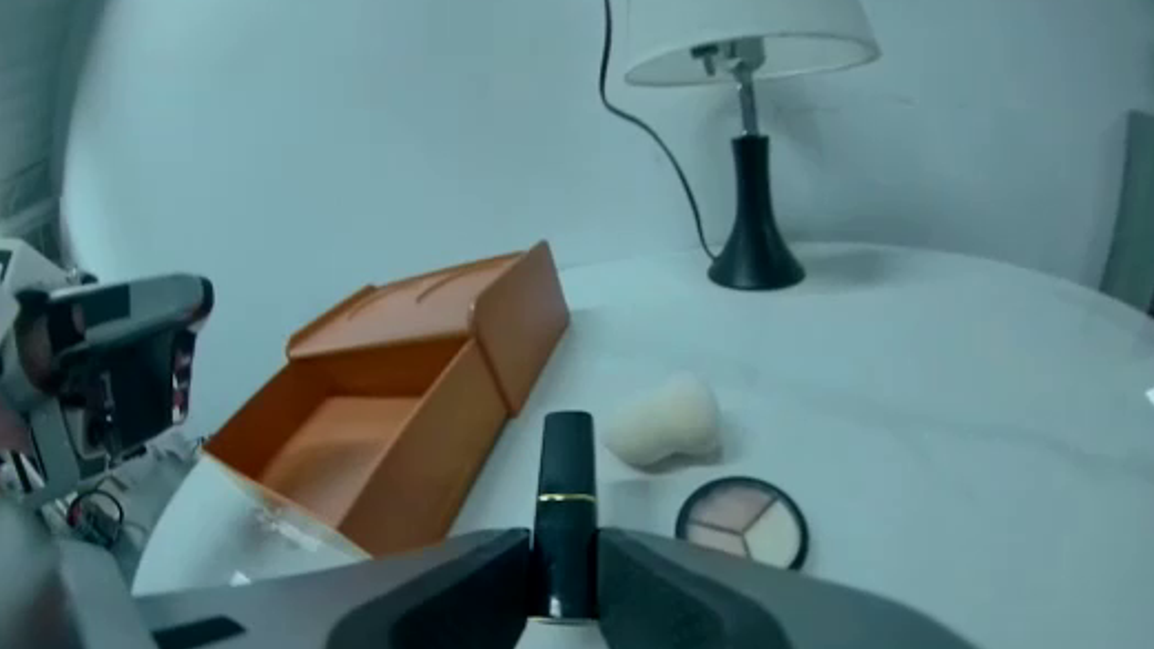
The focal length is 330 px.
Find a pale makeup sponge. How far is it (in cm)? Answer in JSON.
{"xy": [670, 421], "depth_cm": 14.6}
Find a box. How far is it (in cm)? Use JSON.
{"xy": [379, 421], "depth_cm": 24.9}
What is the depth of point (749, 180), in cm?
26.3
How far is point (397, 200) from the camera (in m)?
0.462
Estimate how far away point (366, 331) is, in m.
0.253
